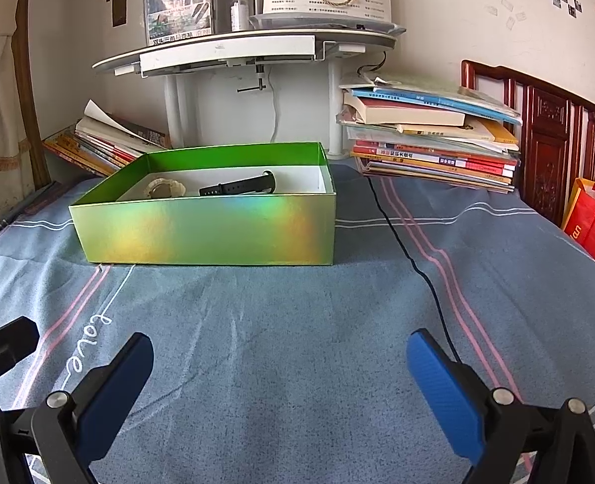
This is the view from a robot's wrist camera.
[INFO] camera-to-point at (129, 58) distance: 34 centimeters
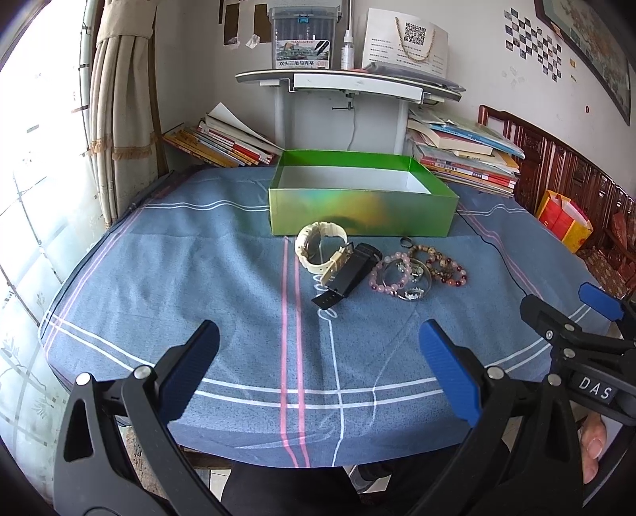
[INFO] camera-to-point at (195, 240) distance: 33 centimeters
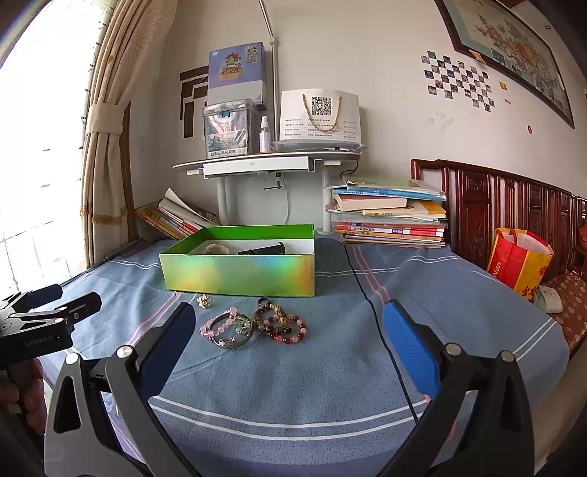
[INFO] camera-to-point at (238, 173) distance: 52 centimeters
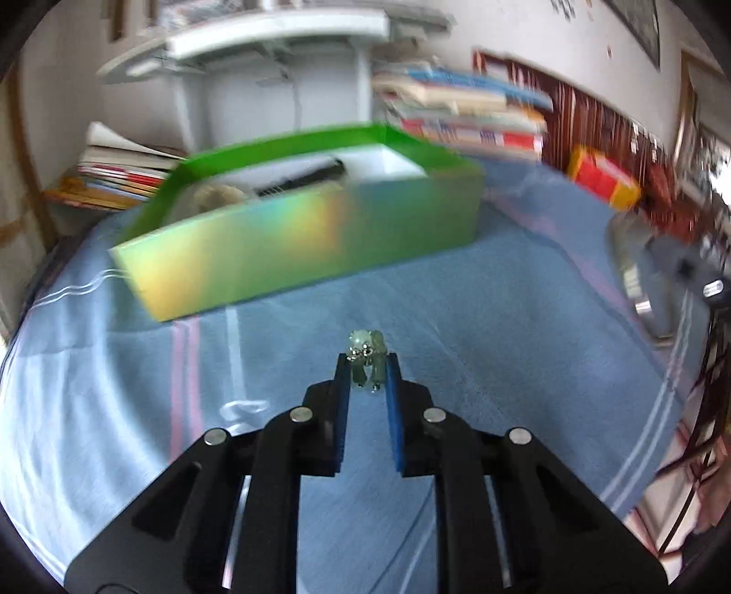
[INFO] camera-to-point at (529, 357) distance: 15 centimeters
